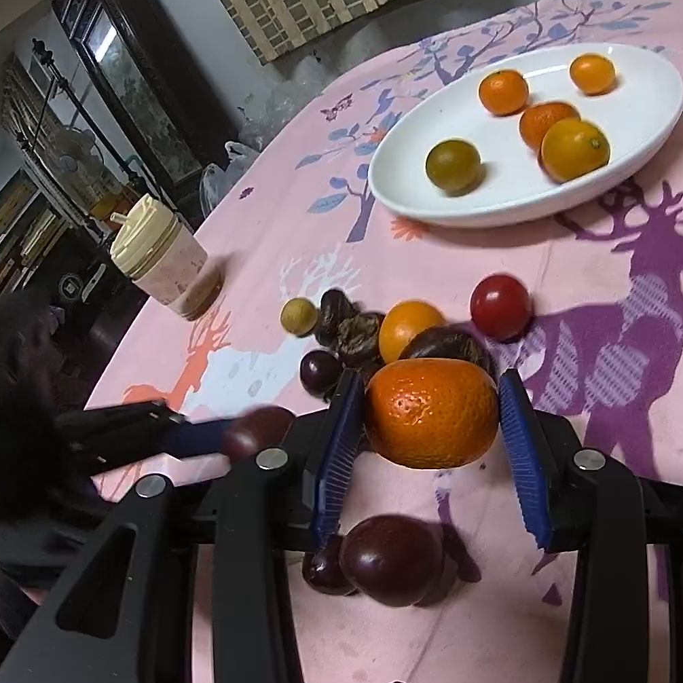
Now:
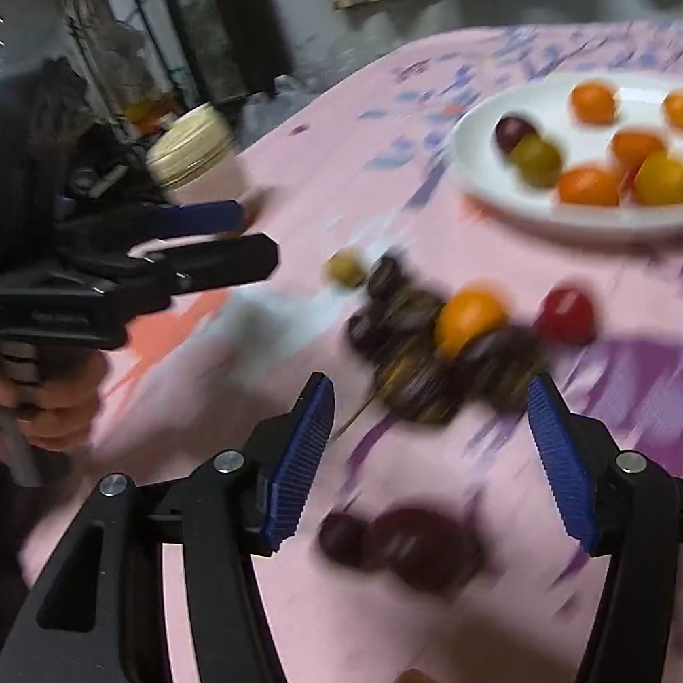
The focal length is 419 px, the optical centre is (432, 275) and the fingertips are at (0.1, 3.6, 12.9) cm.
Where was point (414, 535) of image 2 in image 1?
[386, 548]
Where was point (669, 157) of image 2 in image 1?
[581, 123]
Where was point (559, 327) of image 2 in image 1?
[492, 318]
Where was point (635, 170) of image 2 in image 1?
[541, 145]
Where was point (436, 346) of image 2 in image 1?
[384, 365]
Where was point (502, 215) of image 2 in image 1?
[431, 223]
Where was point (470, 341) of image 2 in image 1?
[405, 354]
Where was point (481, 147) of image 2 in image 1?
[401, 165]
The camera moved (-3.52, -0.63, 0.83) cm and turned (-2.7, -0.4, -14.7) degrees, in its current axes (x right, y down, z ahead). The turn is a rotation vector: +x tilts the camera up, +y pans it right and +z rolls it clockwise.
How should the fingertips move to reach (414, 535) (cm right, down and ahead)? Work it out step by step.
In image 1: (386, 548)
Lens distortion: too large to triangulate
Depth ~ 12.3 cm
Right of the camera ~ -0.6 cm
Down from the camera ~ 8.9 cm
From the fingertips = (right, down, depth) - fingertips = (-0.6, 8.9, 12.3) - (0.1, 3.6, 12.9) = (-0.7, 5.3, -0.6) cm
Would the fingertips close on that exact spot? no
